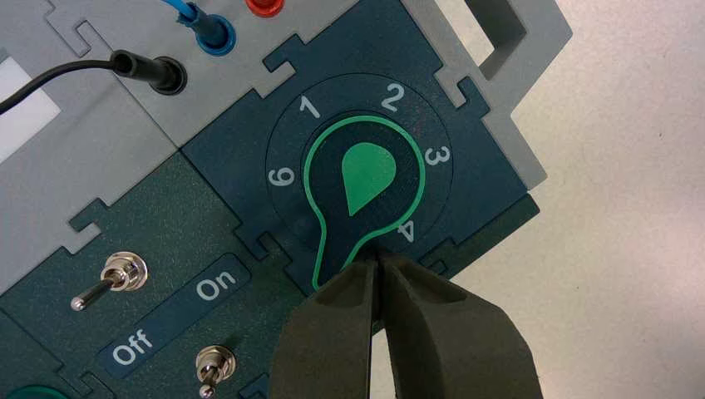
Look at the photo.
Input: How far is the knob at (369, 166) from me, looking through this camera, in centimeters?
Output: The z-distance from the camera to the knob at (369, 166) is 12.0 centimetres.
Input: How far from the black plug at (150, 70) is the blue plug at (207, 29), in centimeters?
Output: The distance from the blue plug at (207, 29) to the black plug at (150, 70) is 2.2 centimetres.
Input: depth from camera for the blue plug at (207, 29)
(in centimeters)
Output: The estimated depth of the blue plug at (207, 29) from the camera is 11.4 centimetres.
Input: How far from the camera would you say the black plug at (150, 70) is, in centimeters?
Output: In camera coordinates, the black plug at (150, 70) has a depth of 11.2 centimetres.
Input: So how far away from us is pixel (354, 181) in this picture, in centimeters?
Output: By my estimate, pixel (354, 181) is 12.1 centimetres from the camera.
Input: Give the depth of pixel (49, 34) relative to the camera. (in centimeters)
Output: From the viewpoint of this photo, pixel (49, 34) is 12.7 centimetres away.
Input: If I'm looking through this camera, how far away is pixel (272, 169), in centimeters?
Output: The distance from the camera to pixel (272, 169) is 14.0 centimetres.
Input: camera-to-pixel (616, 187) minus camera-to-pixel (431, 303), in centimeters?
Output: Relative to the camera, pixel (616, 187) is deeper than pixel (431, 303) by 15.3 centimetres.
